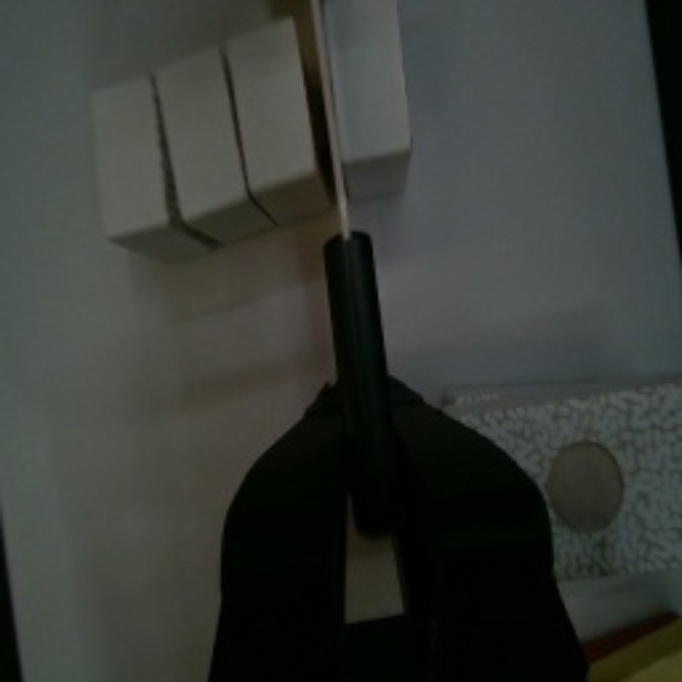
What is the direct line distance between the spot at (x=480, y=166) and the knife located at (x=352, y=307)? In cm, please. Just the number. 8.2
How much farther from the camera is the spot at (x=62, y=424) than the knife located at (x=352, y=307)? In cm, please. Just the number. 6.4
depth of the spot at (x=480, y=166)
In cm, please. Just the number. 15.0
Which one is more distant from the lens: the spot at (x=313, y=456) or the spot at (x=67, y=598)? spot at (x=67, y=598)
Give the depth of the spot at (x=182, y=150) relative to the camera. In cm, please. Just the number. 12.0
